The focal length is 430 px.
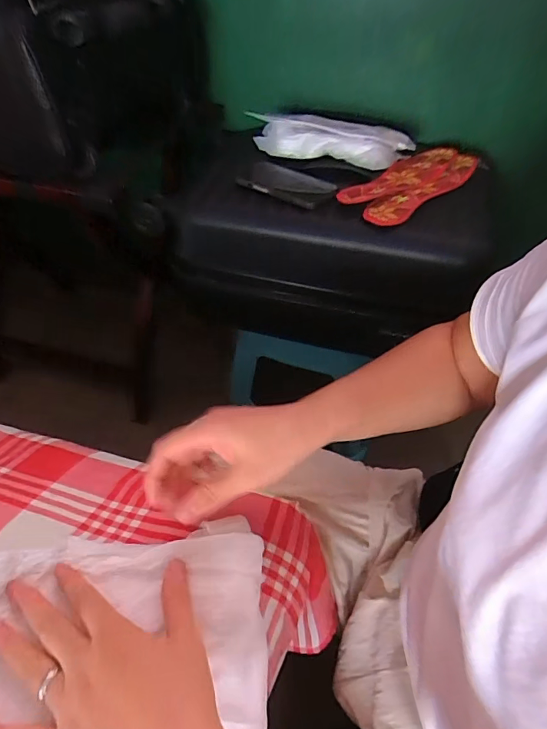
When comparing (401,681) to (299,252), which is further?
(299,252)

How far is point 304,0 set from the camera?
69.2 cm

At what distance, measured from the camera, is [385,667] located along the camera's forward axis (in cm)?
39.5

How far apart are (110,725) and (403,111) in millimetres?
940

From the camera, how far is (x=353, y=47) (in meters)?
0.788

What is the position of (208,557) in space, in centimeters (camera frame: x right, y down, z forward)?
(-5.0, 14.7, 33.0)

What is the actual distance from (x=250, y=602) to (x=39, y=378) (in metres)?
1.002

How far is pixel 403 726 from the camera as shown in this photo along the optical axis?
1.210ft

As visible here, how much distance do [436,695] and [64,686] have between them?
10.48 inches

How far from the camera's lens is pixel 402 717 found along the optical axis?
0.371m

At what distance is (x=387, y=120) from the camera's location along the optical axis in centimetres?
78.8

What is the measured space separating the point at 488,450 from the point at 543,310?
0.300 feet

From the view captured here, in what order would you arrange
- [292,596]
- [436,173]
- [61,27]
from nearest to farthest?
1. [292,596]
2. [61,27]
3. [436,173]

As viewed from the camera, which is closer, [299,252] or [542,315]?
[542,315]

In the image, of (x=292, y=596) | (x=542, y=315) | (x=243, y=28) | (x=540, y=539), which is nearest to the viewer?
(x=540, y=539)

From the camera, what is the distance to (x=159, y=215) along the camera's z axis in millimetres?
674

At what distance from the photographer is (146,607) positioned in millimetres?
316

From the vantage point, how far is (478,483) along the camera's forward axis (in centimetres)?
27.9

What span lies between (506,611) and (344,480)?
0.913 ft

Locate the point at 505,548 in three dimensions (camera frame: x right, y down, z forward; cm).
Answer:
(13.3, 10.6, 24.9)

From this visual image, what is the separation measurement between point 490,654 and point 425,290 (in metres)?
0.445

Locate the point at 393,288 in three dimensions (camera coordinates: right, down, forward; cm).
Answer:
(16.9, -10.6, 60.7)
